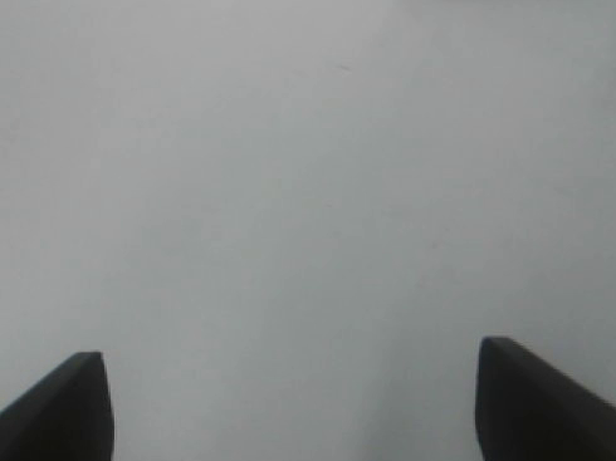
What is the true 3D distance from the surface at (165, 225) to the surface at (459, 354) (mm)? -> about 166 mm
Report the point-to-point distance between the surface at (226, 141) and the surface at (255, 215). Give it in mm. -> about 49 mm
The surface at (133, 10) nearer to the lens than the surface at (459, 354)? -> no
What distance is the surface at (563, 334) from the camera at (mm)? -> about 316 mm
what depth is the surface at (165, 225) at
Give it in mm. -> about 338 mm
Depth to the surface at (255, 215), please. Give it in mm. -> about 340 mm
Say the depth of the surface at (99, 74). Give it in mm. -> about 371 mm
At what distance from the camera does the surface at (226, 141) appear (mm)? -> about 355 mm
